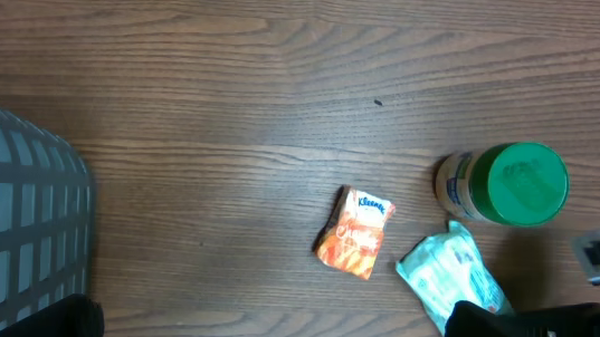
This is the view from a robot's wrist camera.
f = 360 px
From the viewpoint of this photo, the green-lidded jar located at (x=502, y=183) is 0.276m away.
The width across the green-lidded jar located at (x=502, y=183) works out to 0.062m.
